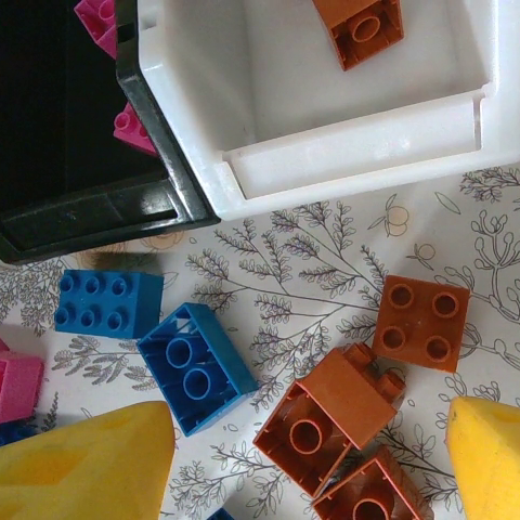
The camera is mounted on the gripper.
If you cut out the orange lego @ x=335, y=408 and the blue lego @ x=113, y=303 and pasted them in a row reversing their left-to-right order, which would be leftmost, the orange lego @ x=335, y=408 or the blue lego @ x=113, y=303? the orange lego
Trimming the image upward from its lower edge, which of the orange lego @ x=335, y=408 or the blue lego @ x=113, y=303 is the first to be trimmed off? the orange lego
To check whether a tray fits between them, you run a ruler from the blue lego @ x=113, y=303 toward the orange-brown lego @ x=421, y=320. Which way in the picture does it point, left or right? right
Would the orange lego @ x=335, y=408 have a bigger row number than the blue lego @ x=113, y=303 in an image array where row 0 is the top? yes
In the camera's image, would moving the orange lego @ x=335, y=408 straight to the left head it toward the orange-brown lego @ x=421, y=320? no
